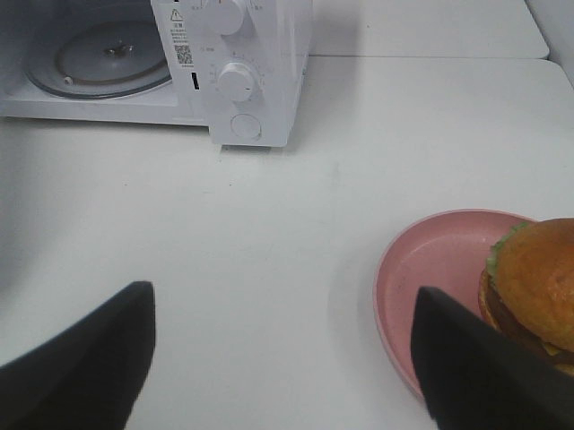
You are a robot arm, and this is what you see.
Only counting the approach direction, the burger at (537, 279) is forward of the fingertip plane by 155 millimeters.
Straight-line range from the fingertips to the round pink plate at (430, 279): 313 millimeters.
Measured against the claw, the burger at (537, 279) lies right.
